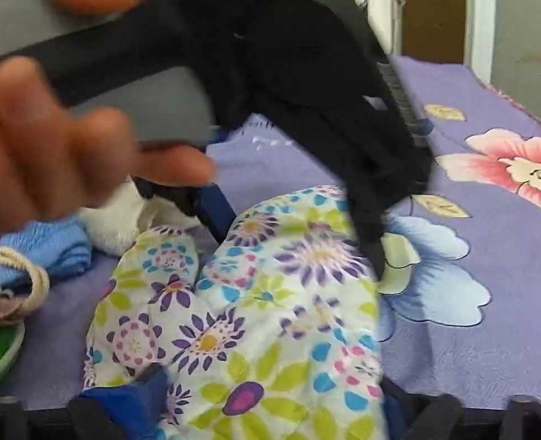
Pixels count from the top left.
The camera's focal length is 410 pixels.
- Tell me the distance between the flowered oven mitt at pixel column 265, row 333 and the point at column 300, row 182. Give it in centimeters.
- 18.5 centimeters
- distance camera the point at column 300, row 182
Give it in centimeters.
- 30.8 centimeters
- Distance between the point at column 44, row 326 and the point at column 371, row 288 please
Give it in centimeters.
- 16.1 centimeters
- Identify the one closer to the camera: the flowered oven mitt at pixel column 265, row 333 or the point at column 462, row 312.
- the flowered oven mitt at pixel column 265, row 333
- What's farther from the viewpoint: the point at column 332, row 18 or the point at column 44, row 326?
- the point at column 44, row 326
